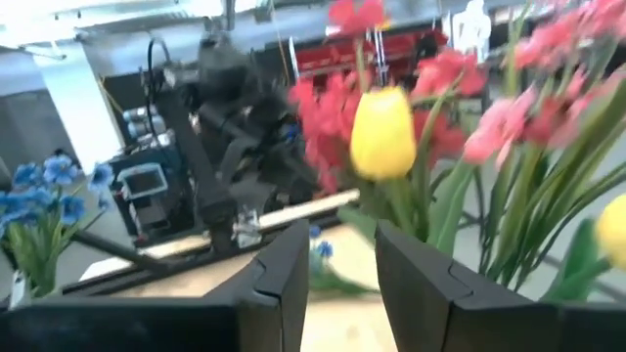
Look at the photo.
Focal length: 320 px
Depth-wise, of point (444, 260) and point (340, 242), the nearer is point (444, 260).
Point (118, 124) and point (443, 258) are 495.6 cm apart.
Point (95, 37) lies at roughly 425.1 cm from the camera.
